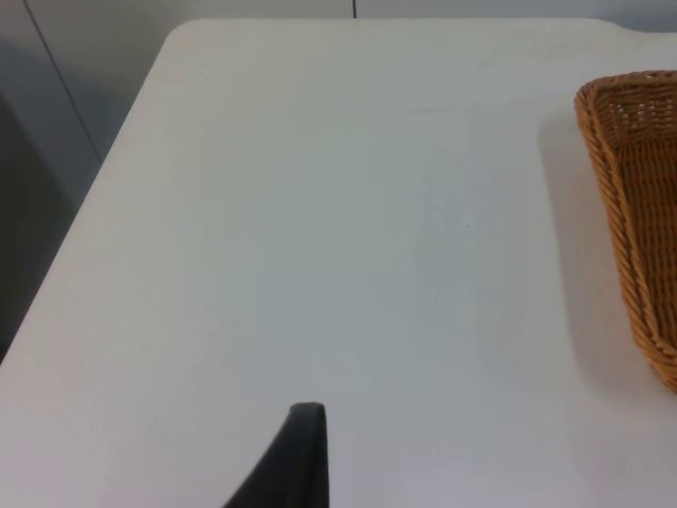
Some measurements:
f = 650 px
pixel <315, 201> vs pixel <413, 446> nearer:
pixel <413, 446>
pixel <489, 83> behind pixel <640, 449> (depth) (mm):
259
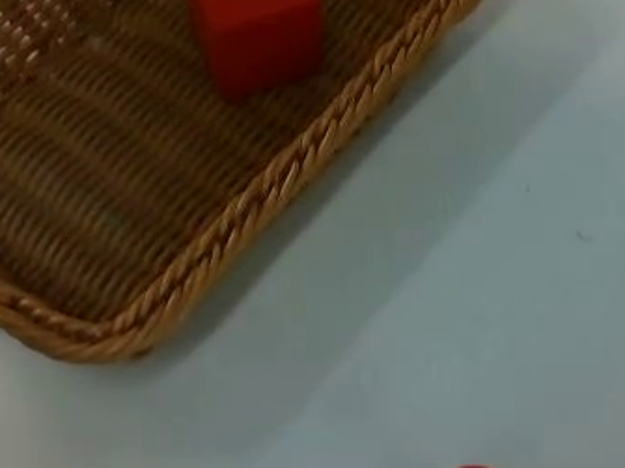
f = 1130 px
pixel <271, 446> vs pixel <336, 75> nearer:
pixel <271, 446>
